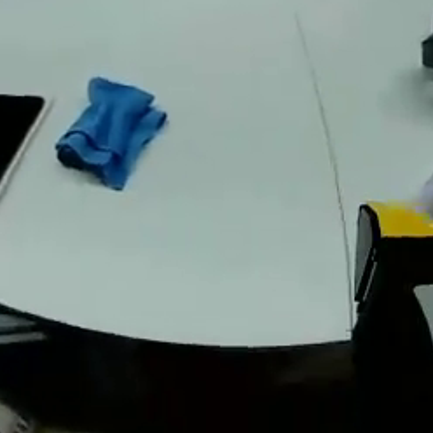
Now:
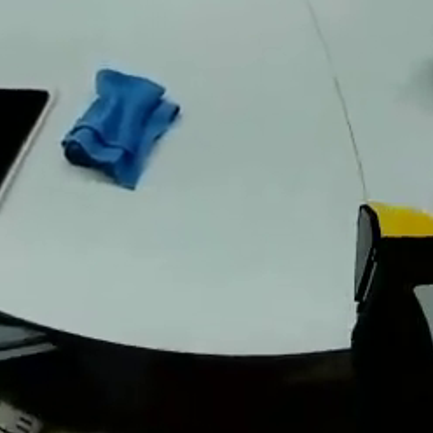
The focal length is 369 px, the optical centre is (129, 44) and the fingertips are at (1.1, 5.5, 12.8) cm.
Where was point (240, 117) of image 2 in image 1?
[224, 124]
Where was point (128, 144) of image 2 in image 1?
[117, 147]
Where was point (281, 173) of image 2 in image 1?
[262, 178]
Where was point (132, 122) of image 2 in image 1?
[121, 127]
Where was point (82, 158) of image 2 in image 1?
[75, 160]
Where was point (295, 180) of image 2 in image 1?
[275, 185]
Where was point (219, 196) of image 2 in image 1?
[202, 197]
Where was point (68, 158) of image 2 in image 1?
[61, 160]
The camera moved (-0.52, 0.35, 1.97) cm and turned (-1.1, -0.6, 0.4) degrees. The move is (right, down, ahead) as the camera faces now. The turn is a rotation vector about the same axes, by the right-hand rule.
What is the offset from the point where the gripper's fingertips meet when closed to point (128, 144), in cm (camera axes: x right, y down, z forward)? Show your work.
Match in image 1: (117, 147)
Lens distortion: small
Without the rotation = (117, 147) rotated by (1.1, 0.6, -0.4) degrees = (122, 139)
Disparity in x = 122 - 128 = -6 px, too small to triangulate
Depth by eye ≈ 28.8 cm
Right of the camera ≈ -0.1 cm
Down from the camera ≈ 8.0 cm
Offset = (right, down, depth) - fingertips = (-0.1, 8.0, 28.8) - (1.1, 5.5, 12.8) = (-1.2, 2.5, 16.0) cm
Between the fingers? no
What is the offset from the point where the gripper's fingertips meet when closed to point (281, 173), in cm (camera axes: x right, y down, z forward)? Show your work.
Match in image 1: (262, 178)
Lens distortion: too large to triangulate
Depth by eye ≈ 24.4 cm
Right of the camera ≈ 11.3 cm
Down from the camera ≈ 9.5 cm
Offset = (right, down, depth) - fingertips = (11.3, 9.5, 24.4) - (1.1, 5.5, 12.8) = (10.2, 4.0, 11.6) cm
Between the fingers? no
